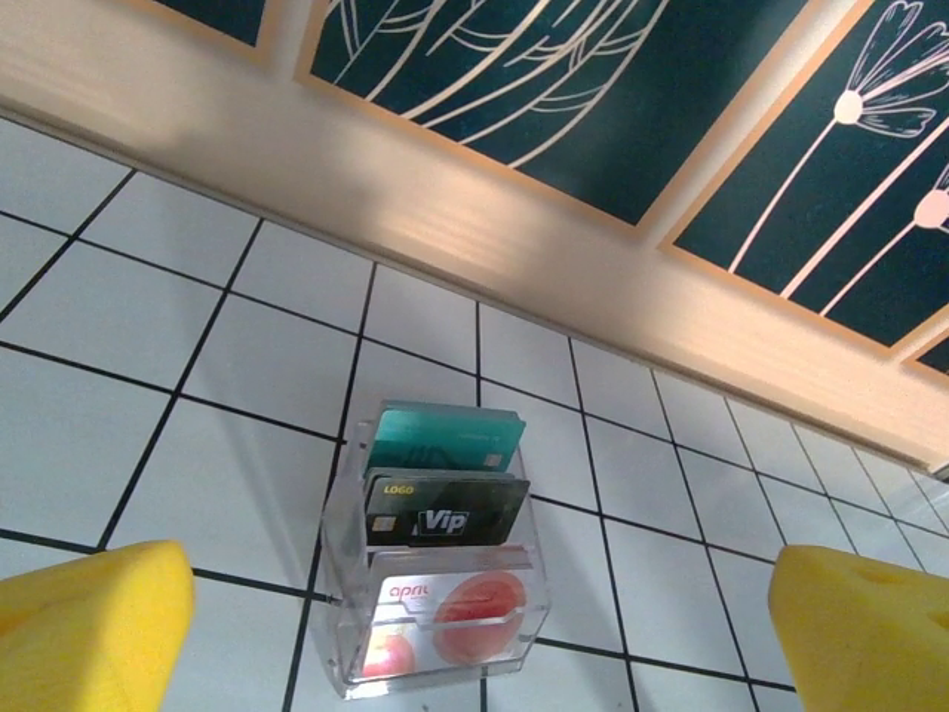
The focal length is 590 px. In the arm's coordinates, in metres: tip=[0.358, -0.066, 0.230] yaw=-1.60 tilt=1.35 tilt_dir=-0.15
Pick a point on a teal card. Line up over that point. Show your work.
Teal card: pixel (445, 438)
Going straight down, the gripper lands: below the image
Offset right in the image ~ 0.056 m
Offset up in the image ~ 0.166 m
Image right, in the arm's axes = (cos(yaw), sin(yaw)) = (cos(-1.60), sin(-1.60)) = (-0.029, -1.000)
Image up, in the arm's axes = (-sin(yaw), cos(yaw)) = (1.000, -0.029)
Move = offset right * image right + offset up * image up = 0.056 * (-0.029, -1.000) + 0.166 * (1.000, -0.029) = (0.164, -0.061) m
Goal = tip + move = (0.358, -0.066) + (0.164, -0.061) = (0.522, -0.127) m
Length of the move = sqrt(0.164**2 + (-0.061)**2) = 0.175 m
Lined up already (within 0.02 m)? 0.175 >= 0.02, so no
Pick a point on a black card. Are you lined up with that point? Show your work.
Black card: pixel (445, 516)
Going straight down, the gripper lands: below the image
Offset right in the image ~ 0.067 m
Offset up in the image ~ 0.132 m
Image right, in the arm's axes = (cos(yaw), sin(yaw)) = (cos(-1.60), sin(-1.60)) = (-0.029, -1.000)
Image up, in the arm's axes = (-sin(yaw), cos(yaw)) = (1.000, -0.029)
Move = offset right * image right + offset up * image up = 0.067 * (-0.029, -1.000) + 0.132 * (1.000, -0.029) = (0.130, -0.071) m
Goal = tip + move = (0.358, -0.066) + (0.130, -0.071) = (0.488, -0.137) m
Length of the move = sqrt(0.130**2 + (-0.071)**2) = 0.148 m
Lined up (within 0.02 m)? 0.148 >= 0.02, so no
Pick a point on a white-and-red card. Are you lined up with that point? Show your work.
White-and-red card: pixel (452, 605)
Going straight down, the gripper lands: below the image
Offset right in the image ~ 0.076 m
Offset up in the image ~ 0.088 m
Image right, in the arm's axes = (cos(yaw), sin(yaw)) = (cos(-1.60), sin(-1.60)) = (-0.029, -1.000)
Image up, in the arm's axes = (-sin(yaw), cos(yaw)) = (1.000, -0.029)
Move = offset right * image right + offset up * image up = 0.076 * (-0.029, -1.000) + 0.088 * (1.000, -0.029) = (0.086, -0.079) m
Goal = tip + move = (0.358, -0.066) + (0.086, -0.079) = (0.444, -0.145) m
Length of the move = sqrt(0.086**2 + (-0.079)**2) = 0.117 m
Lined up (within 0.02 m)? 0.117 >= 0.02, so no
